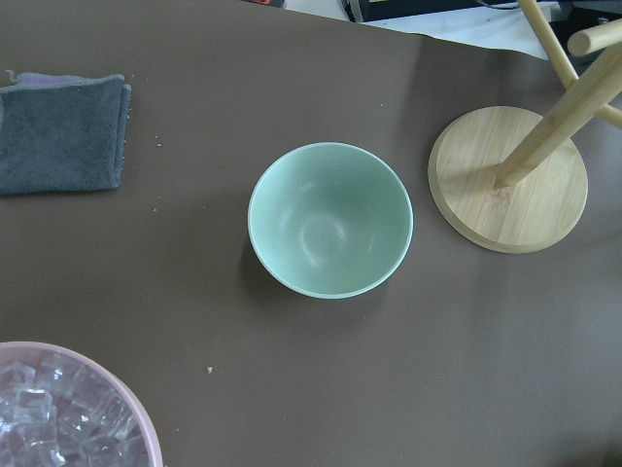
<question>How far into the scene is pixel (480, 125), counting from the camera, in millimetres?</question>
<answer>Close to 443 mm.</answer>
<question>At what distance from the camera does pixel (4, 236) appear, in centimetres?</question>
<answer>Approximately 41.9 cm.</answer>
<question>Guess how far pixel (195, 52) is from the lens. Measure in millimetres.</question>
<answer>Looks like 481 mm.</answer>
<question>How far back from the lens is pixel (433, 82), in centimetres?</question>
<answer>I'd estimate 47.2 cm.</answer>
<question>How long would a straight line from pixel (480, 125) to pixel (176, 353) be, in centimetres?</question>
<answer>Estimated: 35.7 cm.</answer>
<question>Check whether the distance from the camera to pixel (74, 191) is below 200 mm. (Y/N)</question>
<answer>N</answer>
